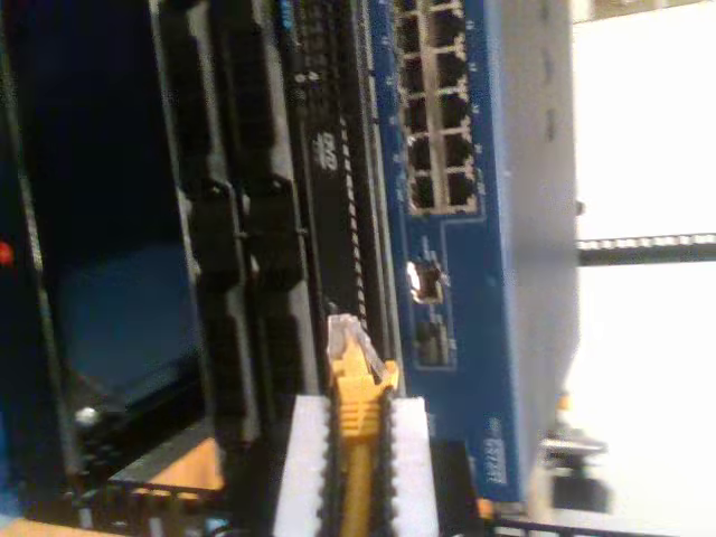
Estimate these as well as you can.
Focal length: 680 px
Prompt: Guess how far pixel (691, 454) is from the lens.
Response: 231.3 centimeters

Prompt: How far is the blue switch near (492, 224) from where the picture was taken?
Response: 24.9 centimeters

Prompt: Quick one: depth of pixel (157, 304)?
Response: 42.8 centimeters

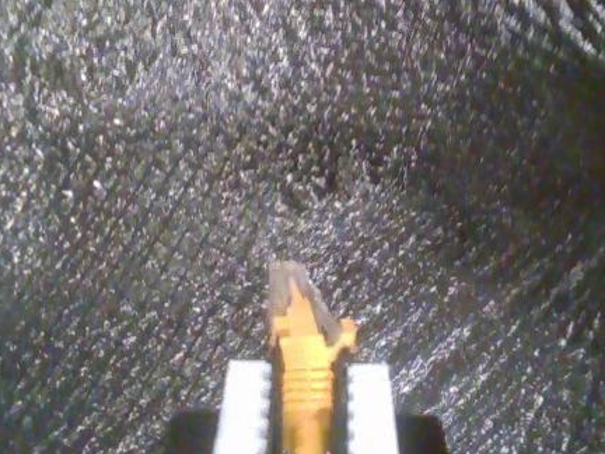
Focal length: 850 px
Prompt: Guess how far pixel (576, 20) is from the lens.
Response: 39.0 centimeters

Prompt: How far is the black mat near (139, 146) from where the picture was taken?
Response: 36.1 centimeters

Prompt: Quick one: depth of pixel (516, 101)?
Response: 38.4 centimeters

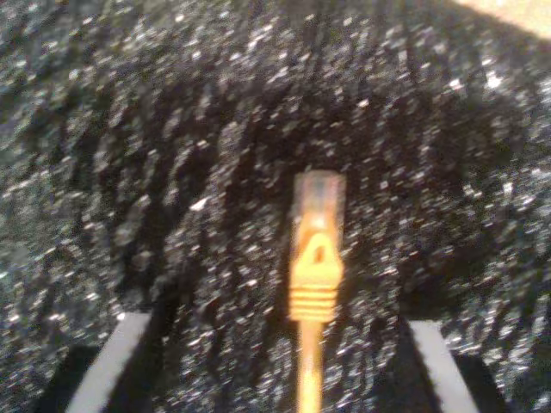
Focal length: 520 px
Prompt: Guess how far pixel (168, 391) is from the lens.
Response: 15.7 centimeters

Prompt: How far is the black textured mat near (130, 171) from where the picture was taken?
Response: 13.3 centimeters

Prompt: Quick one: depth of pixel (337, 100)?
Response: 13.0 centimeters

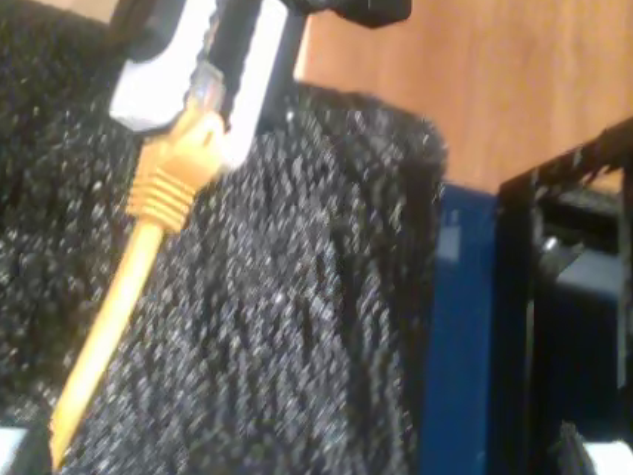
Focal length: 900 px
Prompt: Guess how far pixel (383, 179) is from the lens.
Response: 57.9 centimeters

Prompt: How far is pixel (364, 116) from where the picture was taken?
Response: 58.2 centimeters

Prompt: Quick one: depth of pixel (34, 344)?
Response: 47.0 centimeters

